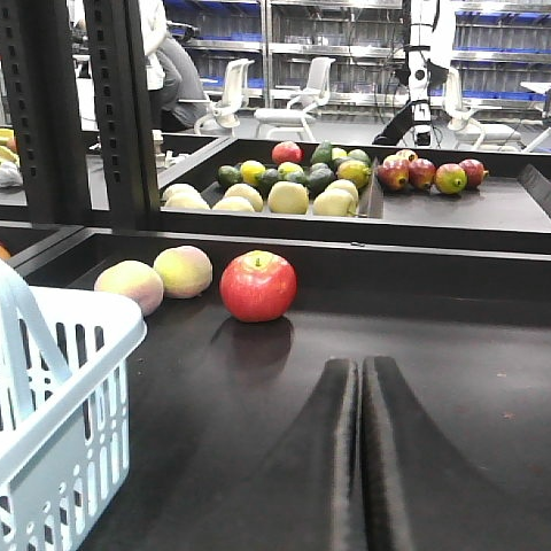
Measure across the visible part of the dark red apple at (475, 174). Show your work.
True size ≈ 7.3 cm
Opposite edges: (471, 158), (478, 186)
Apparent size = √((478 - 471)² + (186 - 158)²) = 29 px
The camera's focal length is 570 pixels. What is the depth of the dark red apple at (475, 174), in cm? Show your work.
Depth = focal length · true size / apparent size = 570 · 7.3 / 29 = 143.5 cm
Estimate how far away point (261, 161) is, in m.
1.63
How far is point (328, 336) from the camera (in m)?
0.73
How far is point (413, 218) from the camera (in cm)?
121.1
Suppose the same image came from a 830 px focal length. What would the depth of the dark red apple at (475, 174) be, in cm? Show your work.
Depth = focal length · true size / apparent size = 830 · 7.3 / 29 = 208.9 cm
